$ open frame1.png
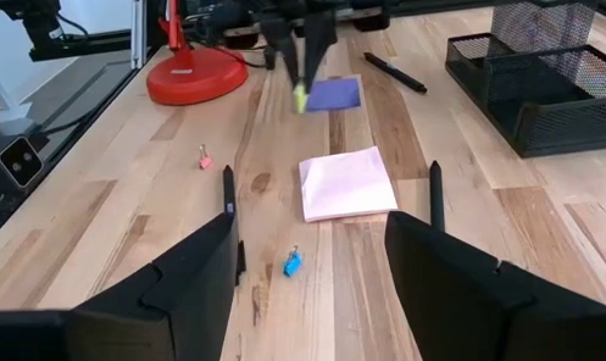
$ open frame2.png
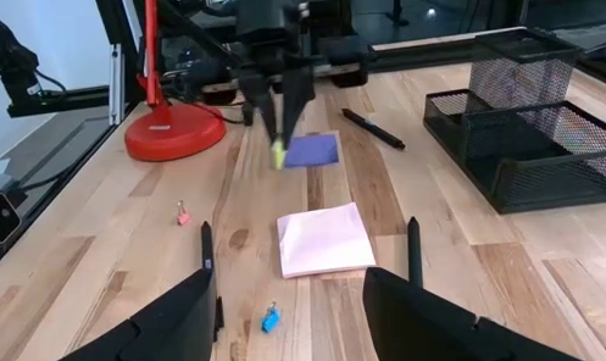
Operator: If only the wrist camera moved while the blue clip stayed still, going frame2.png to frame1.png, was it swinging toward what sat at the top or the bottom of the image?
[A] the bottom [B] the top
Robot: A
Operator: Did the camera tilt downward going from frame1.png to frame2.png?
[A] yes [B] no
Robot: B
